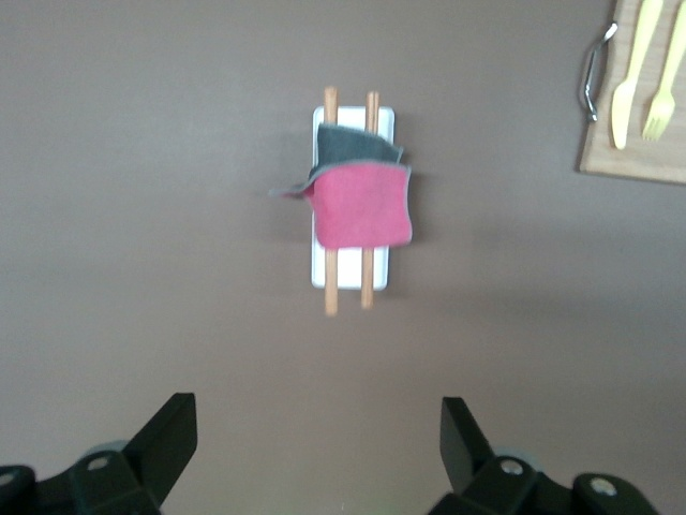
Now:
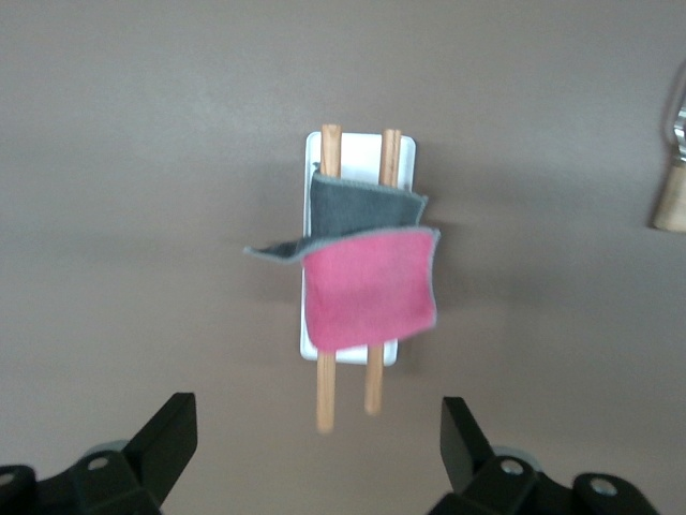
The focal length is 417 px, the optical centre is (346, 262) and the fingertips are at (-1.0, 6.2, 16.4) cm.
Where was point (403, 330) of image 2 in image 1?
[388, 239]
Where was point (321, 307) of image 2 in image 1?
[326, 215]
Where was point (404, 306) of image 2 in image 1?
[387, 220]
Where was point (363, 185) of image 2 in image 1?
[353, 130]
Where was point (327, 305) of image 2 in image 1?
[331, 214]
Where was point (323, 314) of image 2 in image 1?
[327, 221]
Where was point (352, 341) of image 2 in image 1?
[349, 242]
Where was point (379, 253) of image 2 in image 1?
[367, 178]
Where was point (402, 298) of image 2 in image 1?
[385, 214]
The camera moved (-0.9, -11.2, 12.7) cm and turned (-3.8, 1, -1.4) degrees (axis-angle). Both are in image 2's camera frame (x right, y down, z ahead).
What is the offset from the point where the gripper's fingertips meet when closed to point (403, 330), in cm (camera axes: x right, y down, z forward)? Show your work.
Same point in image 1: (388, 239)
Lens distortion: small
Without the rotation = (388, 239) rotated by (3.8, -1, 1.4) degrees = (382, 212)
Parallax in y = 212 - 330 = -118 px
Pixels from centre = 212 - 262 = -50 px
Depth = (focal length * move down - pixels from centre * move ahead) / parallax = (417 * (-11.2) - (-50) * 12.7) / (-118) = (-4670.4 - (-635)) / (-118) = -4035.4 / (-118) = 34.2 cm
Right of the camera = (x - centre x) * depth / focal length = (403 - 346) * 34.2 / 417 = 4.7 cm
Down from the camera = (y - centre y) * depth / focal length = (330 - 262) * 34.2 / 417 = 5.6 cm
From the fingertips = (right, down, depth) - fingertips = (4.7, 5.6, 34.2) - (-1.0, 6.2, 16.4) = (5.7, -0.6, 17.8) cm
Would the fingertips close on that exact spot? no
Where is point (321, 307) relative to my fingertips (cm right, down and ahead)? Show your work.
Same point in image 1: (326, 215)
Lens distortion: small
Without the rotation = (326, 215) rotated by (3.8, -1, 1.4) degrees = (320, 186)
Parallax in y = 186 - 307 = -121 px
Pixels from centre = 186 - 262 = -76 px
Depth = (focal length * move down - pixels from centre * move ahead) / parallax = (417 * (-11.2) - (-76) * 12.7) / (-121) = (-4670.4 - (-965.2)) / (-121) = -3705.2 / (-121) = 30.6 cm
Right of the camera = (x - centre x) * depth / focal length = (321 - 346) * 30.6 / 417 = -1.8 cm
Down from the camera = (y - centre y) * depth / focal length = (307 - 262) * 30.6 / 417 = 3.3 cm
From the fingertips = (right, down, depth) - fingertips = (-1.8, 3.3, 30.6) - (-1.0, 6.2, 16.4) = (-0.8, -2.9, 14.2) cm
Would the fingertips close on that exact spot? no
